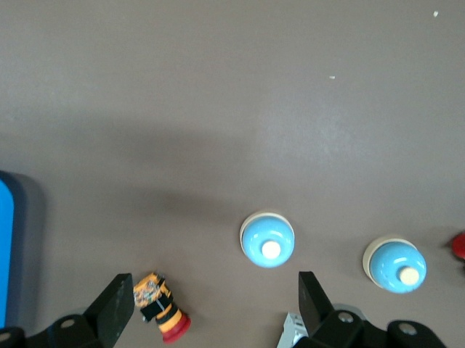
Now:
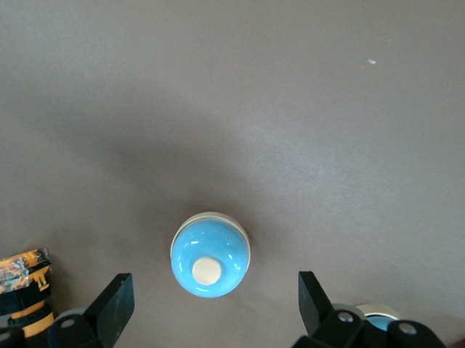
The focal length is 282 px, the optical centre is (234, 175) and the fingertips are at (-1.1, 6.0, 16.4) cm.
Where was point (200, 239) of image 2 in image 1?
[259, 232]
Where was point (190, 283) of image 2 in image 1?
[263, 261]
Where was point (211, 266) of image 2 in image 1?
[272, 246]
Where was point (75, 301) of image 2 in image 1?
[189, 298]
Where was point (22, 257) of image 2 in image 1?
[150, 280]
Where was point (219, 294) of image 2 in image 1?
[283, 262]
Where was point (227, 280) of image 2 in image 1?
[285, 251]
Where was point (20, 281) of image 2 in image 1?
[156, 294]
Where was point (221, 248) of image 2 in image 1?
[274, 233]
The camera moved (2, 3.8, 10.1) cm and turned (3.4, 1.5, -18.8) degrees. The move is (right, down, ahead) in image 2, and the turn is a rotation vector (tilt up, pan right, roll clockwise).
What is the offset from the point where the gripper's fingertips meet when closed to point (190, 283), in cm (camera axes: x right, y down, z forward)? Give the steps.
Same point in image 1: (263, 261)
Lens distortion: small
Corrected for the turn = (263, 261) rotated by (-3.4, -1.5, 18.8) degrees = (224, 283)
Shift in x = 224 - 190 = 34 px
Pixels from centre = 224 - 234 = -10 px
Depth = (focal length · move right - pixels from centre · move ahead) / shift = (282 · 2 - (-10) · 10.1) / 34 = (564 - (-101)) / 34 = 665 / 34 = 19.6 cm
Right of the camera = (x - centre x) · depth / focal length = (190 - 234) · 19.6 / 282 = -3.1 cm
Down from the camera = (y - centre y) · depth / focal length = (283 - 175) · 19.6 / 282 = 7.5 cm
Offset = (right, down, depth) - fingertips = (-3.1, 7.5, 19.6) - (-1.1, 6.0, 16.4) = (-2.0, 1.5, 3.2) cm
Between the fingers? no
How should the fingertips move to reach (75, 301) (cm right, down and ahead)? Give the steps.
Same point in image 1: (189, 298)
Lens distortion: small
Corrected for the turn = (189, 298) rotated by (-3.4, -1.5, 18.8) degrees = (139, 296)
Shift in x = 139 - 75 = 64 px
Pixels from centre = 139 - 234 = -95 px
Depth = (focal length · move right - pixels from centre · move ahead) / shift = (282 · 2 - (-95) · 10.1) / 64 = (564 - (-959.5)) / 64 = 1523.5 / 64 = 23.8 cm
Right of the camera ≈ -13.5 cm
Down from the camera ≈ 10.8 cm
Offset = (right, down, depth) - fingertips = (-13.5, 10.8, 23.8) - (-1.1, 6.0, 16.4) = (-12.4, 4.8, 7.4) cm
Between the fingers? no
